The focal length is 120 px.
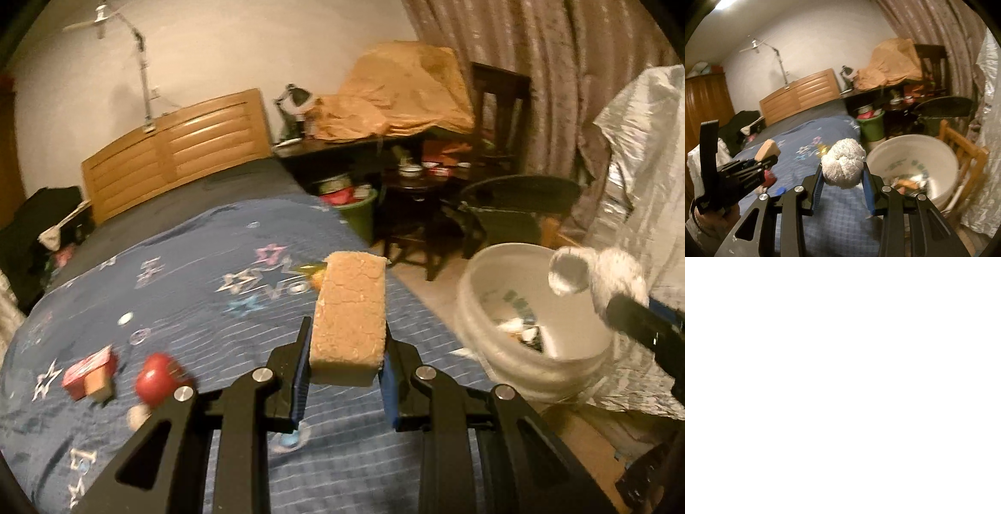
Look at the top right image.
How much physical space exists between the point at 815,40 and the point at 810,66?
1.632 ft

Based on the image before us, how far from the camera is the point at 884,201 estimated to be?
0.215 ft

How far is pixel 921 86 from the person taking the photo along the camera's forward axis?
101.5 cm

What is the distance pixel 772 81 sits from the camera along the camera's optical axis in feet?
5.826

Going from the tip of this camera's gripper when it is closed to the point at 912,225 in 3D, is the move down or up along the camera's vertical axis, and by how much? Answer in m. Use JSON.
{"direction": "down", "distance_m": 0.019}

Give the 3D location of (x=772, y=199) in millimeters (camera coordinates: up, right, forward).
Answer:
(-45, -50, 66)

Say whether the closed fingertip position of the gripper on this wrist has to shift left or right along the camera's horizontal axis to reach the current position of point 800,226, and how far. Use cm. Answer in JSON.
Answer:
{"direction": "left", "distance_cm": 2.3}

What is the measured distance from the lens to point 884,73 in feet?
4.374

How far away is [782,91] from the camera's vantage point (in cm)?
185.4

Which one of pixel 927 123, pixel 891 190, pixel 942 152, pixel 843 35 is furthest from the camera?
pixel 843 35

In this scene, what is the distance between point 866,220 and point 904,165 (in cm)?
28.0

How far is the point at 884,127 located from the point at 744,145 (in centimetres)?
212.1

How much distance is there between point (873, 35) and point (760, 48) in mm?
2138

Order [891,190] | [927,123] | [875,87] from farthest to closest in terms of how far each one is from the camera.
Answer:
[875,87] → [927,123] → [891,190]

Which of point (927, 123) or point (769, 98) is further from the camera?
point (769, 98)

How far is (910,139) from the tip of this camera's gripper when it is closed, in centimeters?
31.1

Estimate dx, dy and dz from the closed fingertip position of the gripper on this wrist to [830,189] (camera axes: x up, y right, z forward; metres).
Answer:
(-0.103, -0.034, 0.153)

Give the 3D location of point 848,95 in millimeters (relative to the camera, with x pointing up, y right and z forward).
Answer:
(485, 65, 1434)

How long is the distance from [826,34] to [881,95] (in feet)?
4.792

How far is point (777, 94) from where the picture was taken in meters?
1.863

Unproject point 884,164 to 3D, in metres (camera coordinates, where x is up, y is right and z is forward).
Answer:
(-0.099, 0.139, 0.378)

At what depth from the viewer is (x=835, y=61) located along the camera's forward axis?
5.724ft

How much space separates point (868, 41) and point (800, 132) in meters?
1.881

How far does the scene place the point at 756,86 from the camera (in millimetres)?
1773

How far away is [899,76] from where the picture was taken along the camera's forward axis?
113.9 cm

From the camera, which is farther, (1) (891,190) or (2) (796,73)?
(2) (796,73)

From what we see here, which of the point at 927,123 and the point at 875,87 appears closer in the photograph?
the point at 927,123
